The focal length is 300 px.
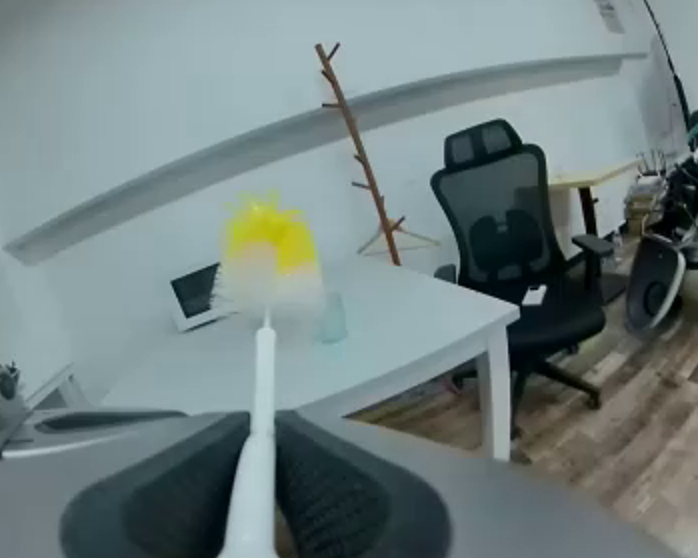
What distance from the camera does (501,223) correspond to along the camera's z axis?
134.1 centimetres

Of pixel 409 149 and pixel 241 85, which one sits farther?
pixel 409 149

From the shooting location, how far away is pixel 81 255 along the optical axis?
1195 mm

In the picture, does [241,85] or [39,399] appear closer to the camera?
[39,399]

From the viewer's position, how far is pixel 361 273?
3.780 feet

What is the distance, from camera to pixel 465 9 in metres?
1.45

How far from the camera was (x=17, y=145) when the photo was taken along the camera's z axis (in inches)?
34.50

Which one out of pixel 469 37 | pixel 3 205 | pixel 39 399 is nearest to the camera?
pixel 39 399

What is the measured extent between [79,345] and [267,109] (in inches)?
66.05

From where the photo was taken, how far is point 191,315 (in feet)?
3.40

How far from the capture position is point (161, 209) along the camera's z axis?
1.30 metres

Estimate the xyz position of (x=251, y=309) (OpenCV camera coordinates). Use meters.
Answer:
(-0.047, 0.015, 0.143)

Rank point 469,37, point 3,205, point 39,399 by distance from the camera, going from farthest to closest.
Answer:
point 469,37 > point 3,205 > point 39,399

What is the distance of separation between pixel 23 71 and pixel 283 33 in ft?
4.93

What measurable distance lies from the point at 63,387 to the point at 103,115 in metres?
1.50

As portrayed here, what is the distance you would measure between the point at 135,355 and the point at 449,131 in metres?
2.19

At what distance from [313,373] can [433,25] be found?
1867 mm

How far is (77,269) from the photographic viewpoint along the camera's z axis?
3.932 feet

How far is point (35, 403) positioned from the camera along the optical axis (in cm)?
76.2

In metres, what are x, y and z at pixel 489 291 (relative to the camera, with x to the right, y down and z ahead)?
(0.649, 0.058, 1.424)

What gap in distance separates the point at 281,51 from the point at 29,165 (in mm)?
1470

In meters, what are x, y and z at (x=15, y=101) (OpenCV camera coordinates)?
(-1.734, -0.991, 0.817)

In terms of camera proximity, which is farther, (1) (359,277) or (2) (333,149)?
(2) (333,149)
